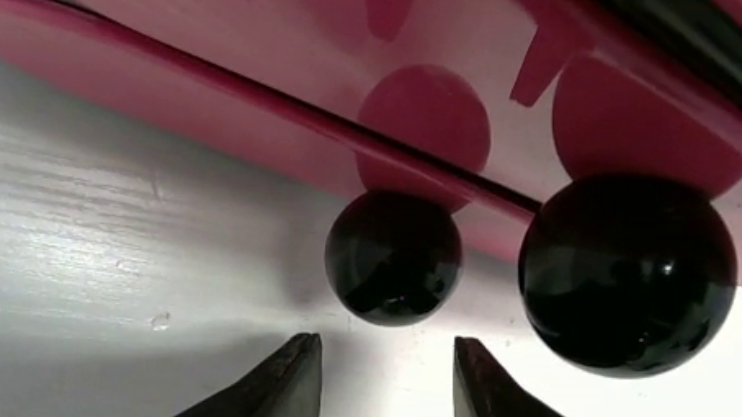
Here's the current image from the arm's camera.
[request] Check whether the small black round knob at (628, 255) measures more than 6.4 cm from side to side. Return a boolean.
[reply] false
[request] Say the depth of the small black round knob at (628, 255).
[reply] I'd estimate 8.0 cm.
